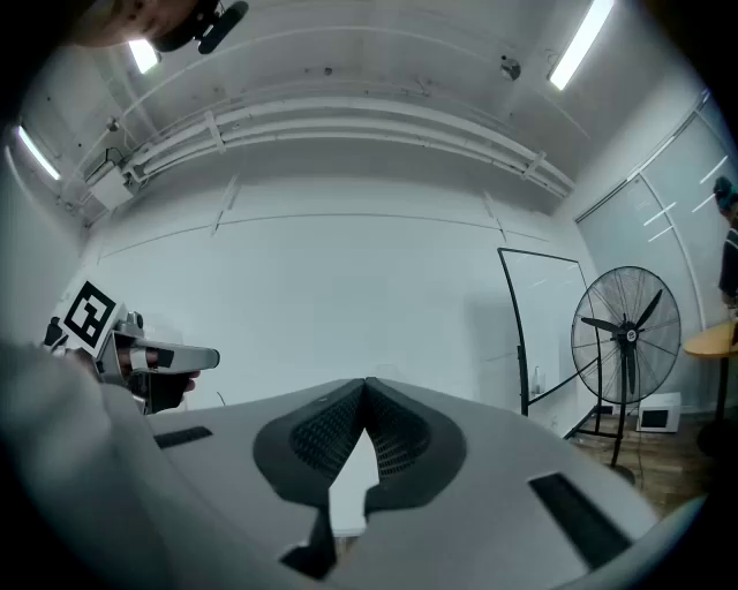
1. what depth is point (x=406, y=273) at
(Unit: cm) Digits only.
113.7
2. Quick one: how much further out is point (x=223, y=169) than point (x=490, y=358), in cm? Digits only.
33.4
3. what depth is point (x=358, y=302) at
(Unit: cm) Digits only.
103.2
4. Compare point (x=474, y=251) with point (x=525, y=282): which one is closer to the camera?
point (x=525, y=282)
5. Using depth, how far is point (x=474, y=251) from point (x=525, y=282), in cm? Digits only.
51.0
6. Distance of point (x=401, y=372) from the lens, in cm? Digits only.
92.2
